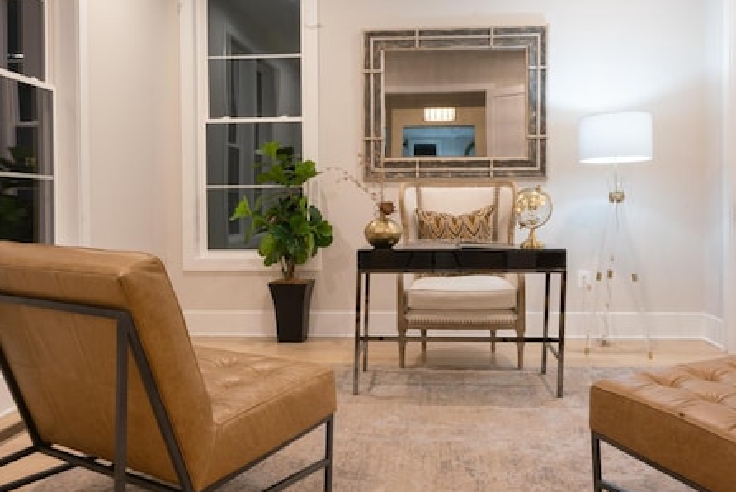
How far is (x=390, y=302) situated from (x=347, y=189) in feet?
2.85

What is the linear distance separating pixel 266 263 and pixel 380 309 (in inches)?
33.8

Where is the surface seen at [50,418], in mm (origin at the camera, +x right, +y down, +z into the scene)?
(-834, 453, 1578)

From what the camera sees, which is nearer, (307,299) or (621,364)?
(621,364)

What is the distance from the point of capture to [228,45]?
416cm

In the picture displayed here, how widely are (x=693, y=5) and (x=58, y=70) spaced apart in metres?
3.99

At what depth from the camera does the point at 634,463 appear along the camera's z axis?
192 centimetres

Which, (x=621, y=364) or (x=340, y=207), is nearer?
(x=621, y=364)

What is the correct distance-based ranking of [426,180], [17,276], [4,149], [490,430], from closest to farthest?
[17,276]
[490,430]
[4,149]
[426,180]

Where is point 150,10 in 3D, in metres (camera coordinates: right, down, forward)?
(-1.49, -1.63, 3.88)

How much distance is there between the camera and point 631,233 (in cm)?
363

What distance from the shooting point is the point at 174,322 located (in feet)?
4.14

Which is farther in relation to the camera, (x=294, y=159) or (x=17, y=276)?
(x=294, y=159)

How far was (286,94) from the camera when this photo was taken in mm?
4053

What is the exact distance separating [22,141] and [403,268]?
6.79 ft

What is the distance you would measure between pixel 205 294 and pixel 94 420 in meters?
2.76

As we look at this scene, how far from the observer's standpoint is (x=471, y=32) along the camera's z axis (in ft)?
12.1

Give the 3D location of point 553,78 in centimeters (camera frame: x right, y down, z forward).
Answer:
(130, -117, 366)

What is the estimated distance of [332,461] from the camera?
1945 millimetres

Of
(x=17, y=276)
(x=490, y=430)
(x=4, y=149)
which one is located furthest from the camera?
(x=4, y=149)

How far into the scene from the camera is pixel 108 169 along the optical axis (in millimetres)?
3461

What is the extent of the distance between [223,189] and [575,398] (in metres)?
2.85

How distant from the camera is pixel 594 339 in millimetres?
3672
